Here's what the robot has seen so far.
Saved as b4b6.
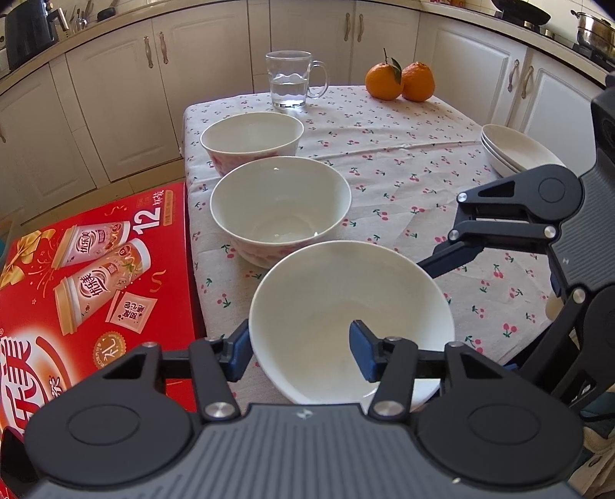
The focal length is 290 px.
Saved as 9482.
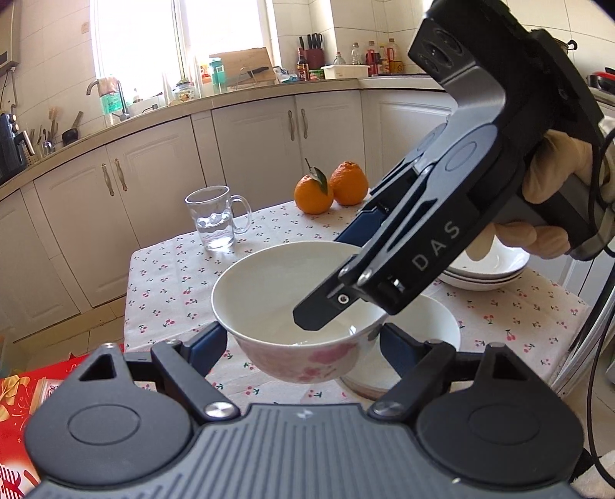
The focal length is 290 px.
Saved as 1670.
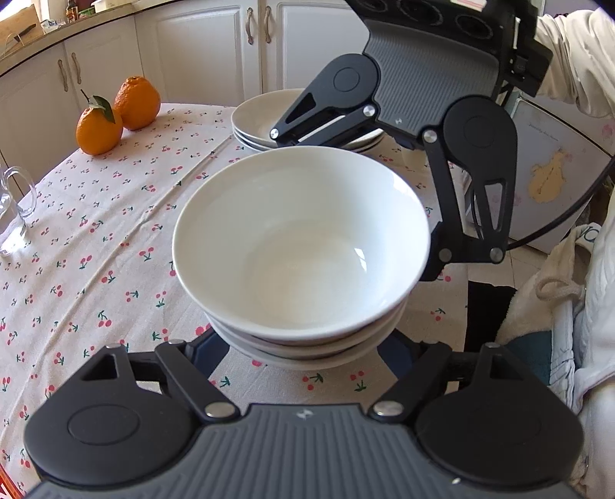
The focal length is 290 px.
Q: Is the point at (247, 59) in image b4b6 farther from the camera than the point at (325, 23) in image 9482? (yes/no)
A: no
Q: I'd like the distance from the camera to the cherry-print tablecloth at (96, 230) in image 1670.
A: approximately 238 mm
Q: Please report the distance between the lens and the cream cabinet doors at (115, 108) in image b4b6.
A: approximately 860 mm
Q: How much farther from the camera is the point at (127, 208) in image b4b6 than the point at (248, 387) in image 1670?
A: 161 mm
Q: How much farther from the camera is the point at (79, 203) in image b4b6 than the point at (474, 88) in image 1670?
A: 959 mm
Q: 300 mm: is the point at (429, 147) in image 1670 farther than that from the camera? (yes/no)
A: no
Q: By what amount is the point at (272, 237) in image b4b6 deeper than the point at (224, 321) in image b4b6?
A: approximately 53 mm
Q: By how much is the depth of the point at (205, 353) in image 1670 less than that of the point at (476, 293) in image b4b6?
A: 105 mm
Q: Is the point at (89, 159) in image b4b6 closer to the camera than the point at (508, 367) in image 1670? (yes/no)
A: no
